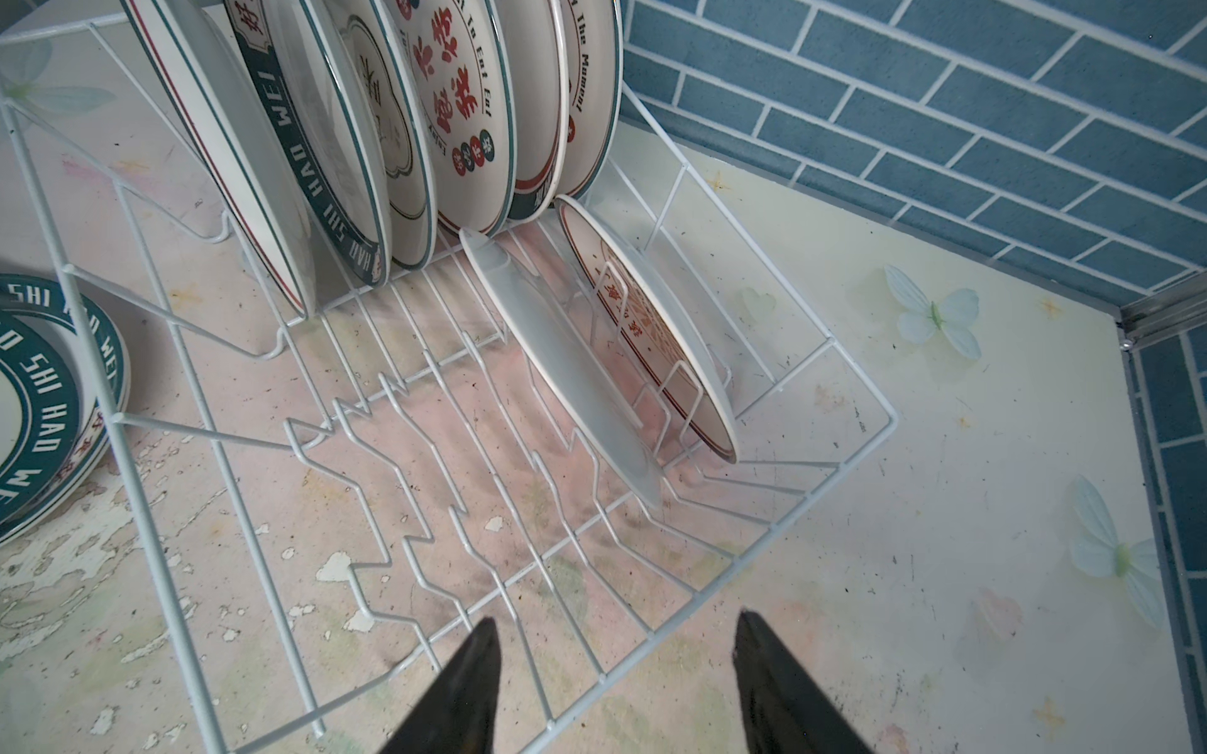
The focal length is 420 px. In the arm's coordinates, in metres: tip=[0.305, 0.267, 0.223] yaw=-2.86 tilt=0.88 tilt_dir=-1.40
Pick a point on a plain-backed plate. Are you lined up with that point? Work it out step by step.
Plain-backed plate: pixel (195, 61)
Spot straight below the gripper: (570, 607)
Error right in the picture ≈ -0.165 m
Error up in the picture ≈ 0.196 m
Picture right, in the arm's axes = (cos(yaw), sin(yaw)) = (cos(-2.86), sin(-2.86)) = (-0.961, -0.278)
Picture up, in the arm's axes = (-sin(yaw), cos(yaw)) = (0.278, -0.961)
Move = error right * picture right + error up * picture up = -0.165 * (-0.961, -0.278) + 0.196 * (0.278, -0.961) = (0.213, -0.142) m
Goal = tip + move = (0.305, 0.267) + (0.213, -0.142) = (0.518, 0.125) m
Length of the move = sqrt(0.213^2 + (-0.142)^2) = 0.256 m
Lined up (within 0.02 m)? 0.256 >= 0.02, so no
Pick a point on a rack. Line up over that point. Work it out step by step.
Rack: pixel (446, 467)
Spot straight below the gripper: (570, 607)
Error right in the picture ≈ -0.091 m
Error up in the picture ≈ 0.086 m
Picture right, in the arm's axes = (cos(yaw), sin(yaw)) = (cos(-2.86), sin(-2.86)) = (-0.961, -0.278)
Picture up, in the arm's axes = (-sin(yaw), cos(yaw)) = (0.278, -0.961)
Move = error right * picture right + error up * picture up = -0.091 * (-0.961, -0.278) + 0.086 * (0.278, -0.961) = (0.111, -0.057) m
Goal = tip + move = (0.305, 0.267) + (0.111, -0.057) = (0.416, 0.210) m
Length of the move = sqrt(0.111^2 + (-0.057)^2) = 0.125 m
Lined up to begin with (within 0.02 m)? 0.125 >= 0.02, so no
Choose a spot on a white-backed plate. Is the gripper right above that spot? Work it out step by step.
White-backed plate: pixel (450, 32)
Spot straight below the gripper: (570, 607)
Error right in the picture ≈ -0.085 m
Error up in the picture ≈ 0.289 m
Picture right, in the arm's axes = (cos(yaw), sin(yaw)) = (cos(-2.86), sin(-2.86)) = (-0.961, -0.278)
Picture up, in the arm's axes = (-sin(yaw), cos(yaw)) = (0.278, -0.961)
Move = error right * picture right + error up * picture up = -0.085 * (-0.961, -0.278) + 0.289 * (0.278, -0.961) = (0.162, -0.254) m
Goal = tip + move = (0.305, 0.267) + (0.162, -0.254) = (0.467, 0.013) m
Length of the move = sqrt(0.162^2 + (-0.254)^2) = 0.301 m
Lined up (within 0.02 m)? 0.301 >= 0.02, so no
